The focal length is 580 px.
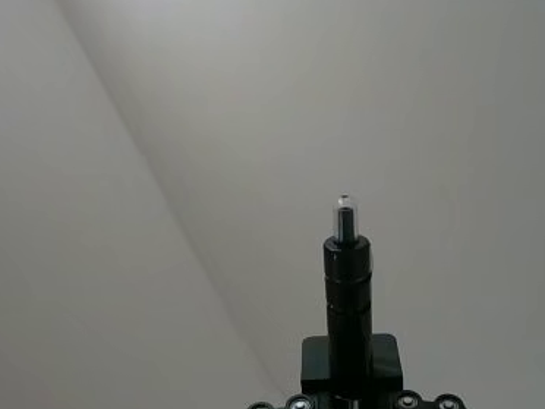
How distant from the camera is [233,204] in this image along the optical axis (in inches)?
29.13

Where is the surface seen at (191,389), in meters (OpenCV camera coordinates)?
(-0.120, 0.278, 0.901)

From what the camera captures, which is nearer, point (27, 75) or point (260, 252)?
point (260, 252)

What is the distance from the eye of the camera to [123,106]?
3.016 ft

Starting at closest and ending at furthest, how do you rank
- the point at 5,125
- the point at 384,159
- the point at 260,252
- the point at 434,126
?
the point at 434,126 < the point at 384,159 < the point at 260,252 < the point at 5,125

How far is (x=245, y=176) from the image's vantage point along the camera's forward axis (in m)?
0.68

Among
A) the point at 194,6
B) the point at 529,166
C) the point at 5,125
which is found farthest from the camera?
the point at 5,125

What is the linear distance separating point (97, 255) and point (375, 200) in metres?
0.53

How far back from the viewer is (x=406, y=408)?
5.74 inches

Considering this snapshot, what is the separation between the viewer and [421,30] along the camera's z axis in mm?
354

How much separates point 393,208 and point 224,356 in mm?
553

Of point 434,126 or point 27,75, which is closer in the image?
point 434,126

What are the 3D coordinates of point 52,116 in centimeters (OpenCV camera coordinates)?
(-32.8, -13.3, 89.6)

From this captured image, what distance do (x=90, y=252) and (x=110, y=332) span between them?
0.389ft

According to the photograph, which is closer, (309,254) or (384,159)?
(384,159)

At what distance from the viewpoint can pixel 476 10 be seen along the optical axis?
31.3cm

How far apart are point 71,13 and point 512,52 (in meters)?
0.78

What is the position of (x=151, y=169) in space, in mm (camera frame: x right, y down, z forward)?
(-190, -57, 941)

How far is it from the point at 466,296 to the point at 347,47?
21.3 centimetres

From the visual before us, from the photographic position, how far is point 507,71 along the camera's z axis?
0.32 metres

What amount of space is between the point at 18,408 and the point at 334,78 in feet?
2.04

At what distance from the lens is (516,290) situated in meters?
0.39

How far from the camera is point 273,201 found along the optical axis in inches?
25.47
